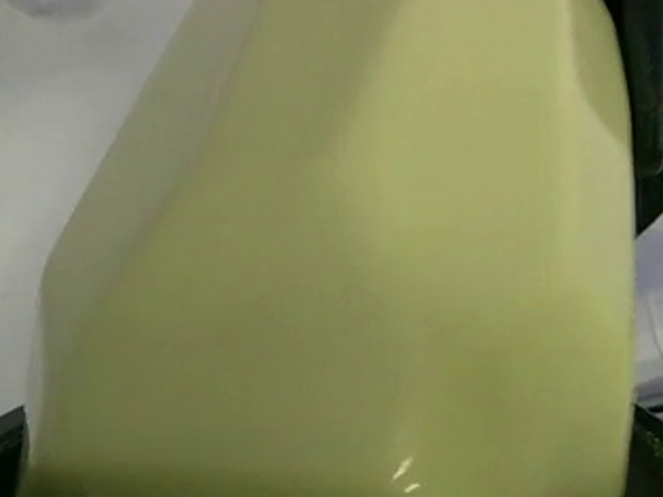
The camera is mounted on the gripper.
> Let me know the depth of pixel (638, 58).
14.4 cm
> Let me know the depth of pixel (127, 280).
8.0 cm
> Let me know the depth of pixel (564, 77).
10.6 cm
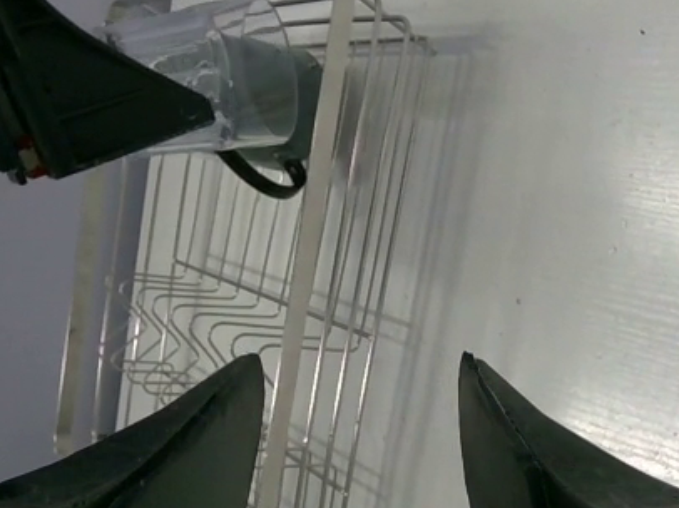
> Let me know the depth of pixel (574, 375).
34.4 cm
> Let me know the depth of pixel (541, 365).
36.0 cm
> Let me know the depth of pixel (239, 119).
36.5 cm
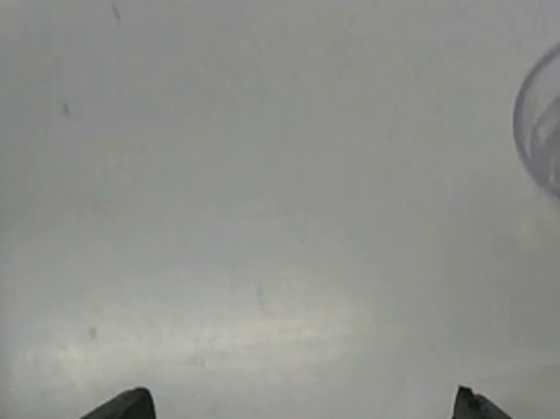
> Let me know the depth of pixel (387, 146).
36.5 cm
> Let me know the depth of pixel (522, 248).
33.8 cm
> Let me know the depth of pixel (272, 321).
36.1 cm
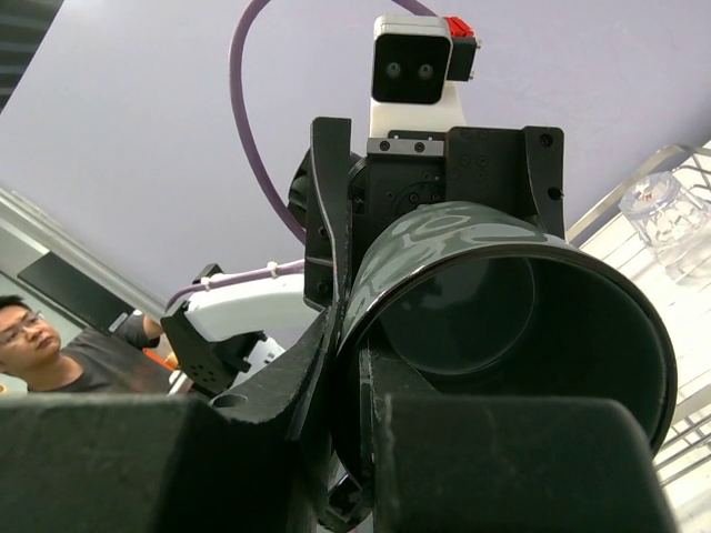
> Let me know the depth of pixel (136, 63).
67.6 cm
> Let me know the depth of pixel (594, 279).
13.0 cm
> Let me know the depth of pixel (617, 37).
64.1 cm
